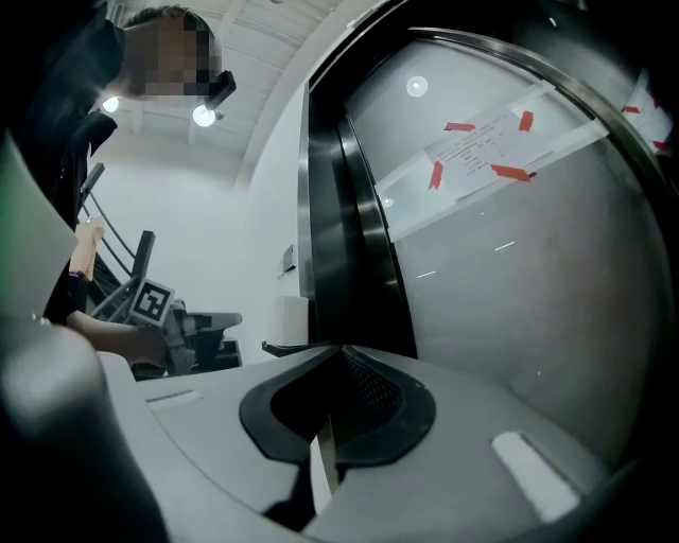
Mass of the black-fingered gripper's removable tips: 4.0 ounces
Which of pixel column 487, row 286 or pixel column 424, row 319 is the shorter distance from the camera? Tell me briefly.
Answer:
I'd say pixel column 487, row 286.
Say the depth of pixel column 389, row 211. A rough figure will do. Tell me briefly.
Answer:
Pixel column 389, row 211 sits about 494 millimeters away.
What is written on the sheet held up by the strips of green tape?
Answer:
The tape strips are red, and the writing is too small to read.
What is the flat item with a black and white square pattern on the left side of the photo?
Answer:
It is a square printed marker, like the fiducial tags used for tracking.
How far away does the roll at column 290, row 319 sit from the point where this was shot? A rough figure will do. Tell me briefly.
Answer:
Depth: 307 millimeters.
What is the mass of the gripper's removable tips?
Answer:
The removable tips have a mass of 4.0 ounces.
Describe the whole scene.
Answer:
A wide, dark-edged view looks up past a grey gripper with black fingertips towards a large pale panel with a dark metallic frame, where a sheet of paper is held by strips of tape. On the left, a person with a blurred face leans in near some dark equipment carrying a square marker. Behind them are white walls and a high ceiling with bright lights.
